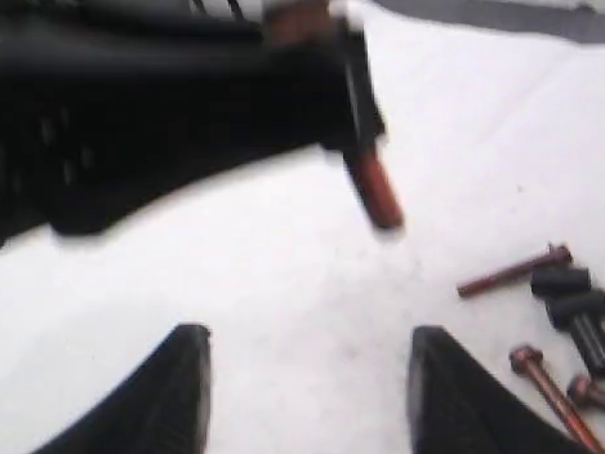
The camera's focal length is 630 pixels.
Q1. Of the spot at pixel (123,281) and the spot at pixel (125,128), which lies nearer to the camera?
A1. The spot at pixel (125,128) is in front.

Q2. Of the spot at pixel (228,70) and the spot at pixel (236,204), which lies nearer to the camera?
A2. The spot at pixel (228,70) is in front.

Q3. Of the spot at pixel (368,426) and the spot at pixel (228,296), which lies nearer to the camera?
A3. The spot at pixel (368,426) is in front.

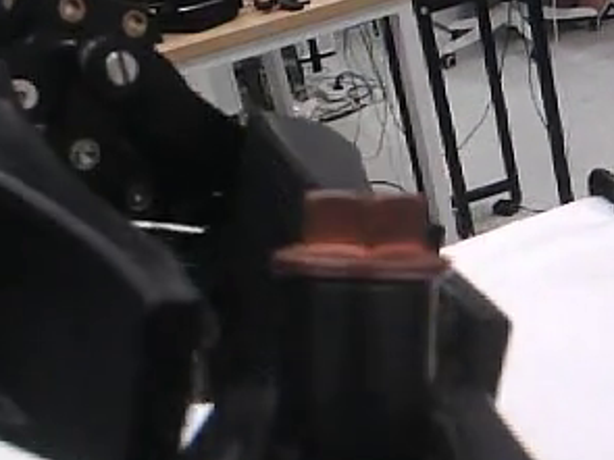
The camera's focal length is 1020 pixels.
Q4. Of the spot at pixel (282,425) and the spot at pixel (558,128), which lies nearer to the camera?
A4. The spot at pixel (282,425) is in front.

Q5. Of the spot at pixel (329,367) and the spot at pixel (377,152), which lies nearer to the camera?
A5. The spot at pixel (329,367) is in front.

Q6. Of the spot at pixel (392,42) and the spot at pixel (581,136), which lies nearer to the camera?
A6. The spot at pixel (392,42) is in front.

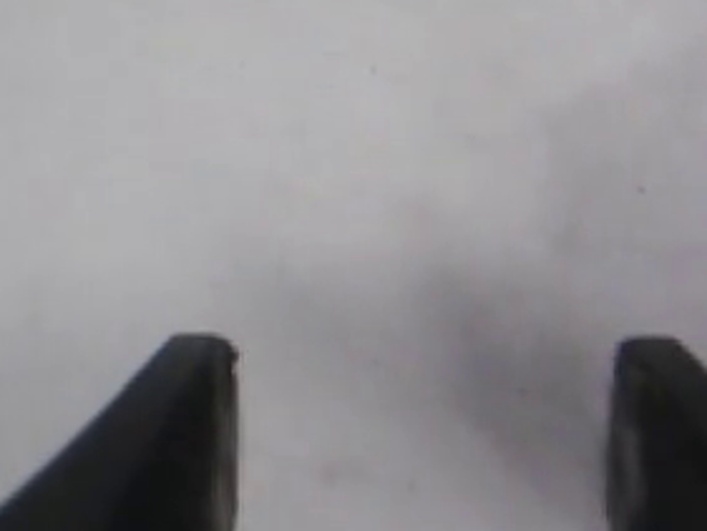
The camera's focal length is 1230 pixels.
Q7. Of the spot at pixel (640,398) and the spot at pixel (489,444), which lies nearer to the camera?
A7. The spot at pixel (640,398) is in front.

Q8. Of the spot at pixel (517,315) and the spot at pixel (617,454), which lies nearer to the camera?
A8. The spot at pixel (617,454) is in front.

